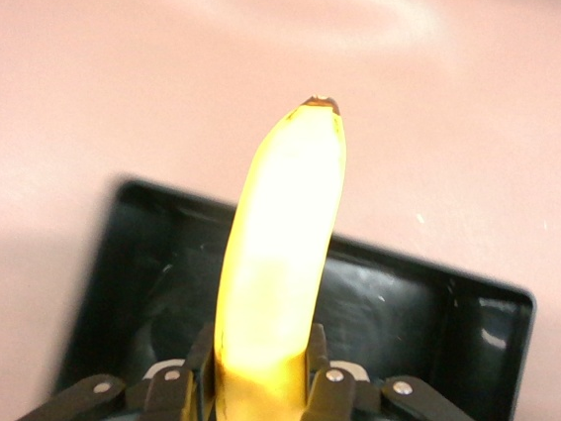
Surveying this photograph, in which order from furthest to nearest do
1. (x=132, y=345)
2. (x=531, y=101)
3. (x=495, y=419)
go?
(x=531, y=101) > (x=132, y=345) > (x=495, y=419)

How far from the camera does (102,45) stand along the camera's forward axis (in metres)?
0.367

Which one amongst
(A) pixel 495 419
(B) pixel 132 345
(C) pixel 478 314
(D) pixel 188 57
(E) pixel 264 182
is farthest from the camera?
(D) pixel 188 57

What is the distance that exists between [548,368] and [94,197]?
475 mm

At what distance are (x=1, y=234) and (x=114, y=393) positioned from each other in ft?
1.031

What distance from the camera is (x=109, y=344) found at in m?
0.313

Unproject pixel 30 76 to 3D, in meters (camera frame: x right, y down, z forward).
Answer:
(-0.234, -0.125, 0.359)

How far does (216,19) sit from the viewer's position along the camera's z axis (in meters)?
0.378

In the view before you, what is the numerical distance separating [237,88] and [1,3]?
233mm

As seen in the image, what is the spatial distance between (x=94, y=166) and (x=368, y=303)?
0.289 m

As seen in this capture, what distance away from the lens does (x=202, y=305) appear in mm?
354

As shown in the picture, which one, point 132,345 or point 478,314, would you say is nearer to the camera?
point 478,314

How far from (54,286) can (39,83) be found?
0.620ft

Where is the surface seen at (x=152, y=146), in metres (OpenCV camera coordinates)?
(-0.120, -0.061, 0.363)

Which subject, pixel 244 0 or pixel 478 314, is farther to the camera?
pixel 244 0

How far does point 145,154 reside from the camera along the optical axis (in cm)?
36.2

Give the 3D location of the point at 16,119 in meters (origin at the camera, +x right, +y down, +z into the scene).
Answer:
(-0.244, -0.084, 0.355)

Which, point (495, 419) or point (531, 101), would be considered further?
point (531, 101)

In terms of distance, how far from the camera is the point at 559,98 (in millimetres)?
402

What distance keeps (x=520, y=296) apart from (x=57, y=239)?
1.263 ft

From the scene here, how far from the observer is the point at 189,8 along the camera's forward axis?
1.237ft

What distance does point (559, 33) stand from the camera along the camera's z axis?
40.9 centimetres

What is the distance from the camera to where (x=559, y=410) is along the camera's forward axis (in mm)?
376
